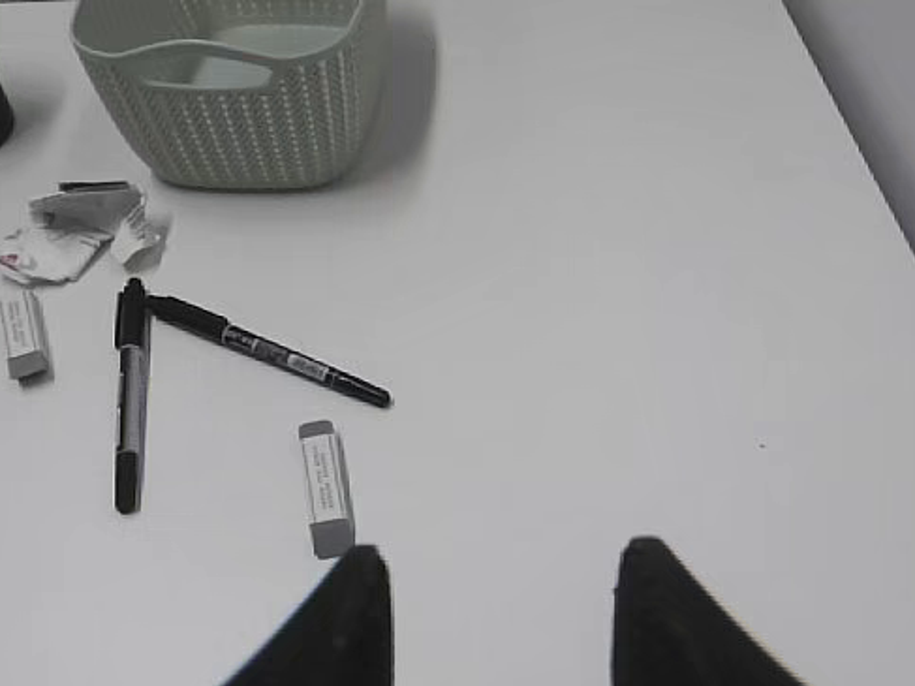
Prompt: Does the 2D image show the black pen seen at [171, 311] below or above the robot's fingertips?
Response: above

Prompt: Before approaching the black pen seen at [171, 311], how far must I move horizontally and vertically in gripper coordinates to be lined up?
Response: left 6.4 in, down 2.8 in

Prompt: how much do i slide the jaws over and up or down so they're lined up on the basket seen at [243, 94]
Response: left 4.9 in, up 1.1 in

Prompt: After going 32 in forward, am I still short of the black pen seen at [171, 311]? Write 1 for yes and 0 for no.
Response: 0

